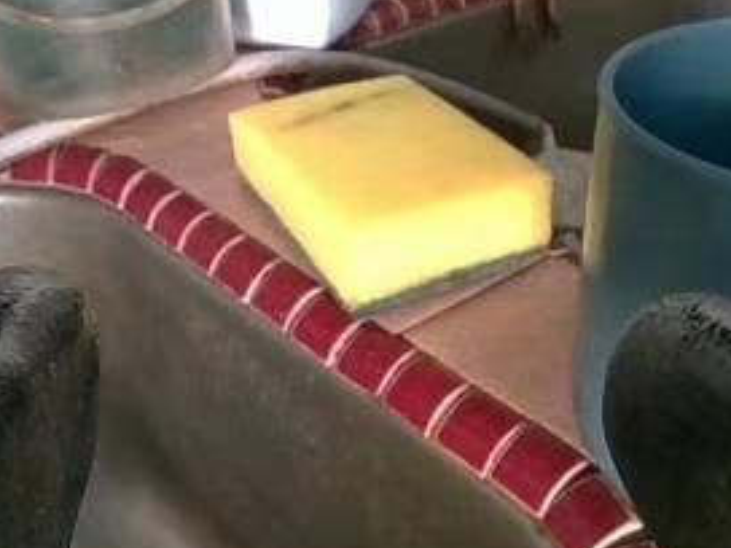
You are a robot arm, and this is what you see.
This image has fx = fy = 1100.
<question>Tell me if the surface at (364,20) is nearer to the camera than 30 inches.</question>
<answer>yes</answer>
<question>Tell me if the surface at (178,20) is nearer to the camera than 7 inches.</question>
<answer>no</answer>
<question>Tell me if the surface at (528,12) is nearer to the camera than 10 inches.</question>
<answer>no</answer>
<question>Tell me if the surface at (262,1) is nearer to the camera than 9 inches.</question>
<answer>no</answer>
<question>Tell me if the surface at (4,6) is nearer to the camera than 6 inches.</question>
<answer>no</answer>
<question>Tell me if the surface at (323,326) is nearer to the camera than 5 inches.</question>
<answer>no</answer>
